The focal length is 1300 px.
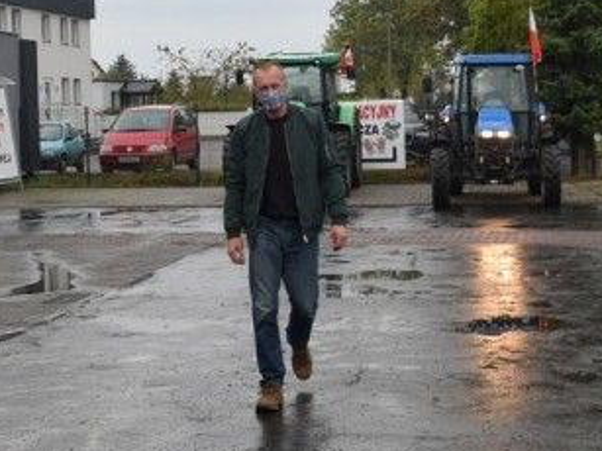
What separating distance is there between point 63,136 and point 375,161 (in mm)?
12320

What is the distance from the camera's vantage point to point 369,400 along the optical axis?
7493 mm

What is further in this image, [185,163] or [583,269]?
[185,163]

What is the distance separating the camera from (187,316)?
34.8 ft

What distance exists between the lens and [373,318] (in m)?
10.3

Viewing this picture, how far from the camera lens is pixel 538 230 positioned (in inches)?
693

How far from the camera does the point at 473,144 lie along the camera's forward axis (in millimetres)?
21984

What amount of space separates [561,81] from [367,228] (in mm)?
10431

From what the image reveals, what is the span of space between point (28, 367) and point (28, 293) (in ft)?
12.0

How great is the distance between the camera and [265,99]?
741cm

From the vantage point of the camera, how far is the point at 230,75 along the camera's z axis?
217 ft

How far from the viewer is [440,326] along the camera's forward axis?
32.5ft

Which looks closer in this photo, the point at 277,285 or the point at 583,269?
the point at 277,285

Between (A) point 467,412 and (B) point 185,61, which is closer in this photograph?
(A) point 467,412

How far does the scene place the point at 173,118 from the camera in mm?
33291

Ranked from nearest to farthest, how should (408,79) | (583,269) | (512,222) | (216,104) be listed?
1. (583,269)
2. (512,222)
3. (216,104)
4. (408,79)

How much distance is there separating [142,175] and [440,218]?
471 inches

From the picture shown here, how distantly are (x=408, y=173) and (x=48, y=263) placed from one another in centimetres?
1598

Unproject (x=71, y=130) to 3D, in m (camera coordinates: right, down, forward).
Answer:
(-6.95, -2.88, 38.90)

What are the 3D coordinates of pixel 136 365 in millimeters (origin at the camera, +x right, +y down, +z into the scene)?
(-1085, 917, 8567)

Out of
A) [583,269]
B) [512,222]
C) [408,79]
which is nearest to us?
[583,269]

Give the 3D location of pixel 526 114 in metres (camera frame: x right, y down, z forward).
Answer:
(3.86, -1.91, 22.42)

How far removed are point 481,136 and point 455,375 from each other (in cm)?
1398
